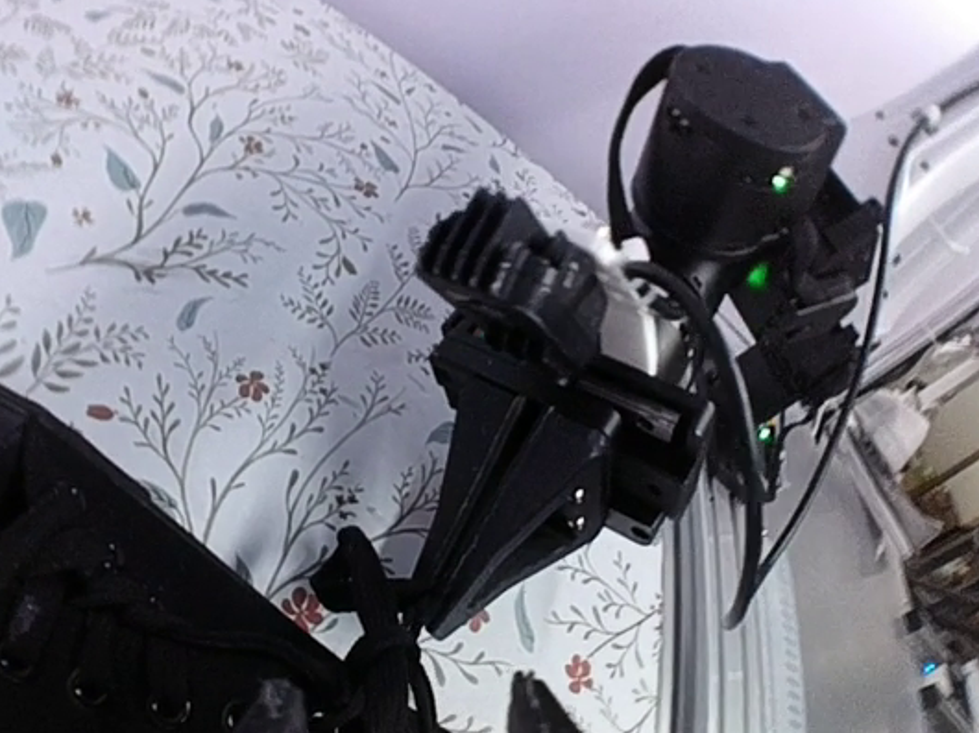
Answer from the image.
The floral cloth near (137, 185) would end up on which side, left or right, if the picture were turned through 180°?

Right

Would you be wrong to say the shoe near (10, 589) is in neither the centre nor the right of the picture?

No

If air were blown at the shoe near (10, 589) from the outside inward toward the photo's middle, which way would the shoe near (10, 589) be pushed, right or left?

Right

